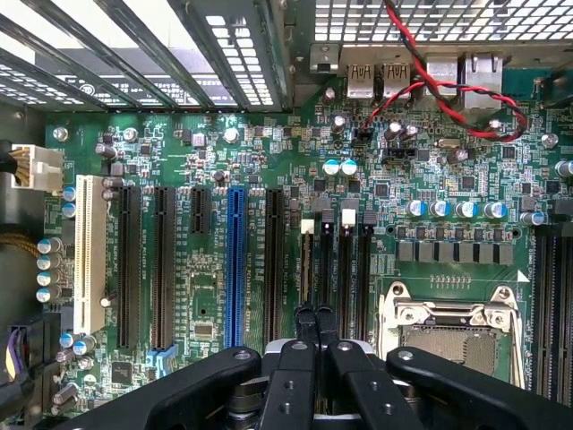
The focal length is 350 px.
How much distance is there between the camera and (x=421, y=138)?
0.190 m

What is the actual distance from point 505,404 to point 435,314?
4.46 inches

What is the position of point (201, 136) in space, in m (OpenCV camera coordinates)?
(-0.046, -0.046, 0.195)

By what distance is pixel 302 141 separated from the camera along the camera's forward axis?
0.194m

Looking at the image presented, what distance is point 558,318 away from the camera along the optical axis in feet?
0.607

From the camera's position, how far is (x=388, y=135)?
0.186 metres

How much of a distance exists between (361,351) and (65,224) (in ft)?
0.579

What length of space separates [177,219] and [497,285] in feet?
0.584

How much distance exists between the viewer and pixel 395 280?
19.0cm

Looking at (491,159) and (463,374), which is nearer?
(463,374)

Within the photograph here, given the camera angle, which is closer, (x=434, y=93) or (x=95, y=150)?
(x=434, y=93)

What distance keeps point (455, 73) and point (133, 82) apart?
5.77 inches

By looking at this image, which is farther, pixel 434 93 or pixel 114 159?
pixel 114 159

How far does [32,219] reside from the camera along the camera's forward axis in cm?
19.9

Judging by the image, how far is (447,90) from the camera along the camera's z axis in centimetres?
16.2

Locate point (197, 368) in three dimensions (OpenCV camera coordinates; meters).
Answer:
(-0.024, 0.040, 0.094)

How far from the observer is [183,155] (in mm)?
198

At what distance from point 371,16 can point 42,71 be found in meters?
0.136

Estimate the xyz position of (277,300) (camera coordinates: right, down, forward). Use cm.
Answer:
(-0.5, 4.4, 19.1)

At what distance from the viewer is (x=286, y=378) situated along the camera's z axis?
89 mm

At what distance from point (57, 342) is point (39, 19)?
17.0 centimetres
